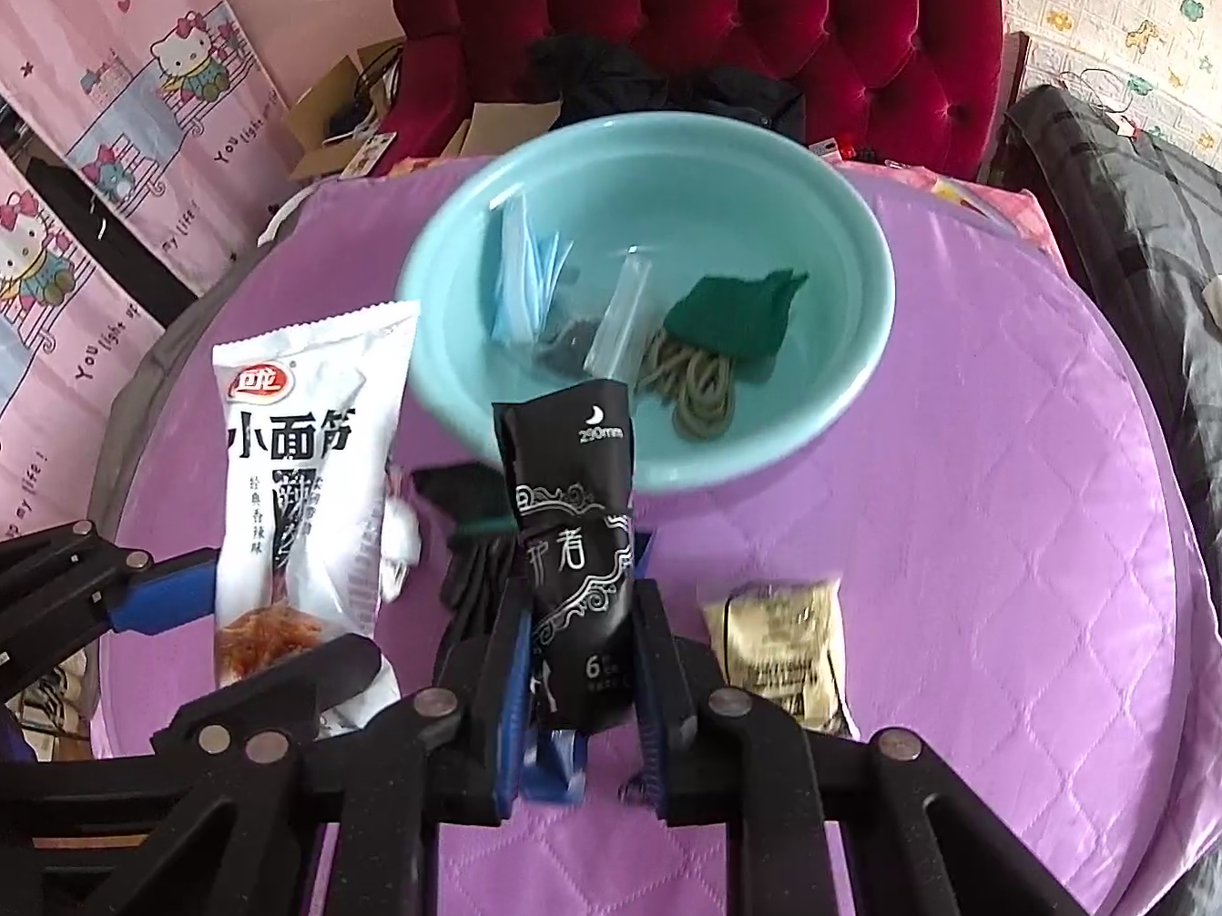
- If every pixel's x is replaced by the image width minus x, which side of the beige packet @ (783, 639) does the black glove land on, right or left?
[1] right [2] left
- [1]
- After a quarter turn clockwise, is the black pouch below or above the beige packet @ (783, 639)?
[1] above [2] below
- [1]
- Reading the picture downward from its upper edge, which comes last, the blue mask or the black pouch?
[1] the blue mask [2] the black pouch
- [2]
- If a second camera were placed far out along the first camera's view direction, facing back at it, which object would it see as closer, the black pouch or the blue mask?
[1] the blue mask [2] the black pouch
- [1]
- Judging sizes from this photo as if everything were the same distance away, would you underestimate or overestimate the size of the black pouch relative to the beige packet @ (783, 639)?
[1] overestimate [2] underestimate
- [1]
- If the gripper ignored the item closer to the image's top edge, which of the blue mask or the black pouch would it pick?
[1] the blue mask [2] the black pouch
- [2]
